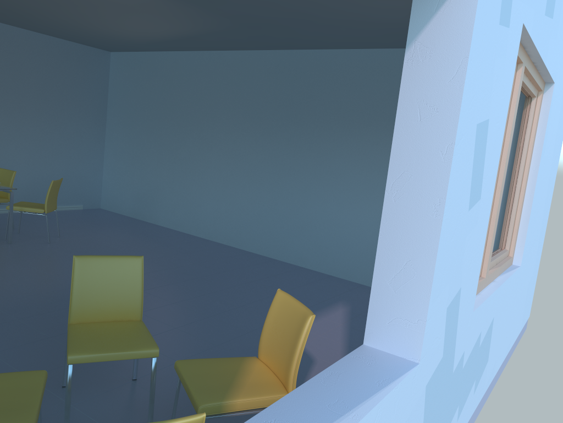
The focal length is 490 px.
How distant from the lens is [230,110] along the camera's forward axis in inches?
247

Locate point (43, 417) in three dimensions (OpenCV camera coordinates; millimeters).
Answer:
(-1097, 947, 2249)

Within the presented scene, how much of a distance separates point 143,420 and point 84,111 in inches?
245

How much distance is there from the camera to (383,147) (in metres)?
5.12

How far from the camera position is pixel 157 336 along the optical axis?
10.8 ft

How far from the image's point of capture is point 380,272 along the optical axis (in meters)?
1.64

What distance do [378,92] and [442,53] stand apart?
12.6 ft

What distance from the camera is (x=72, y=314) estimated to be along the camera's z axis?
2409 mm

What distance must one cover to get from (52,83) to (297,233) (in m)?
4.25

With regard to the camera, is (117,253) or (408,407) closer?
(408,407)

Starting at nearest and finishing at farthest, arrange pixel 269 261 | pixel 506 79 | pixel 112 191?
pixel 506 79
pixel 269 261
pixel 112 191

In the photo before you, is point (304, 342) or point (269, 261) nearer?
point (304, 342)

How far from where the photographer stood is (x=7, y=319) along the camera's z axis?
3268 mm

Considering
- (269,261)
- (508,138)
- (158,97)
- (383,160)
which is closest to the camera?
(508,138)

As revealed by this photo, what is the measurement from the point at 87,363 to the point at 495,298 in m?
2.33

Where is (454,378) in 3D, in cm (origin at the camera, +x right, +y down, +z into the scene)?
(75, 72, 211)

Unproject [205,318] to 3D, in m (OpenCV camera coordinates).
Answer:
(-0.58, 0.81, 3.71)

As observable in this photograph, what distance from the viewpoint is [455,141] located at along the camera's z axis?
149 cm

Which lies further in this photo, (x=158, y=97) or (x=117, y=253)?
(x=158, y=97)

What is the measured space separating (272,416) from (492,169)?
1.42 metres

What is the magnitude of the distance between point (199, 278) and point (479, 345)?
2.85 metres

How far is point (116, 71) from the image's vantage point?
7633 mm

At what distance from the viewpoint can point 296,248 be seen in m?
5.69
